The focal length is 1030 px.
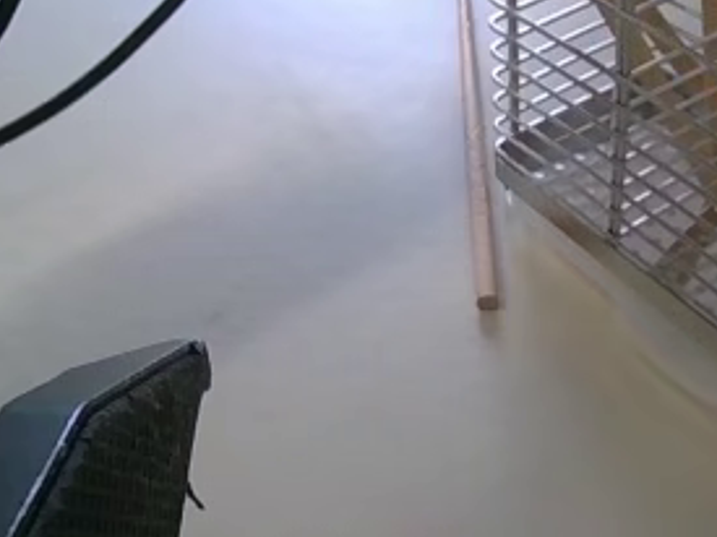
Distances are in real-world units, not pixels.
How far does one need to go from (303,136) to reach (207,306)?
10.4 cm

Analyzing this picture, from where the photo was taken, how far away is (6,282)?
39.6cm

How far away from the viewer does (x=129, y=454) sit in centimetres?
8.1

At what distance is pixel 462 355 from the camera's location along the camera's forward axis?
0.343 metres

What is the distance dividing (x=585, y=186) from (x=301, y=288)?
0.115m

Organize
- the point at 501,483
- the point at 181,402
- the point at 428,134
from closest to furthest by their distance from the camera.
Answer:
1. the point at 181,402
2. the point at 501,483
3. the point at 428,134

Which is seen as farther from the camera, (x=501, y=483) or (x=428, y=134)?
(x=428, y=134)

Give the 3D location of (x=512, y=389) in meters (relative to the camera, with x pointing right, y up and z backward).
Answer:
(0.050, -0.039, -0.329)

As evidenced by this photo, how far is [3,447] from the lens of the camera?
2.96 inches

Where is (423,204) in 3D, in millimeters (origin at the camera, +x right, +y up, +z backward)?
(26, 25, -404)

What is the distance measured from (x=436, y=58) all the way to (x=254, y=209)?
12.4cm

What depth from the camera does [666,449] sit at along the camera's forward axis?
30.4 centimetres

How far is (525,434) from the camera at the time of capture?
316mm

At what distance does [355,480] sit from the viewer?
1.017 feet

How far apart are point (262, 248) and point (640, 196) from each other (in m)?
0.142

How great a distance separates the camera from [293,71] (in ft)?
1.576

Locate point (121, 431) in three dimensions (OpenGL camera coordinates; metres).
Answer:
(-0.018, -0.013, -0.080)

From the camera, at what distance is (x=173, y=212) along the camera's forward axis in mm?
416

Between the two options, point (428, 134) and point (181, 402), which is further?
point (428, 134)

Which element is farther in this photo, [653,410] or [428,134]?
[428,134]

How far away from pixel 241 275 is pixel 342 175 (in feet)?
0.216

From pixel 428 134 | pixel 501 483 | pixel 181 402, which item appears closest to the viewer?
pixel 181 402

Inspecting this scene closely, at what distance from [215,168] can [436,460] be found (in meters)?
0.179
